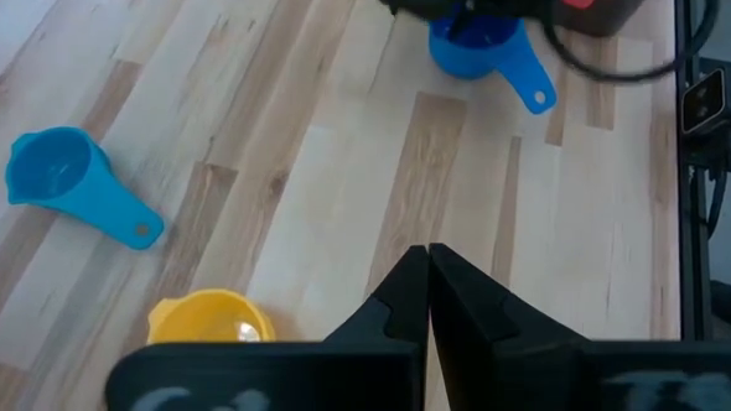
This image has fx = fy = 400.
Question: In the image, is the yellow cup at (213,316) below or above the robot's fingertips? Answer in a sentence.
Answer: In the image, the yellow cup at (213,316) is below the robot's fingertips.

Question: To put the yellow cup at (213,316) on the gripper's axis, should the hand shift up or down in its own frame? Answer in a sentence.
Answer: To aim directly at the yellow cup at (213,316), the end effector must shift, in its own frame, down.

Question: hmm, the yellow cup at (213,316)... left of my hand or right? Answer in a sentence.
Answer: The lateral correction needed for the yellow cup at (213,316) is to the left.

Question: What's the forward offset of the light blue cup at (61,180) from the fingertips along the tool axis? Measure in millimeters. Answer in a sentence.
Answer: The approach depth from the fingertips to the light blue cup at (61,180) is about 224 mm.

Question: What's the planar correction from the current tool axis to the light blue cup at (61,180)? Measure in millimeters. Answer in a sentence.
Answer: The sideways and vertical offset from the gripper's axis to the light blue cup at (61,180) is 290 mm left and 50 mm down.

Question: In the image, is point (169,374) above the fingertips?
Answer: No.

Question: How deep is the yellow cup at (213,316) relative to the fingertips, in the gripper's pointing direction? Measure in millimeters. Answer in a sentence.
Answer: Along where the gripper points, the separation between its tips and the yellow cup at (213,316) is 140 mm.

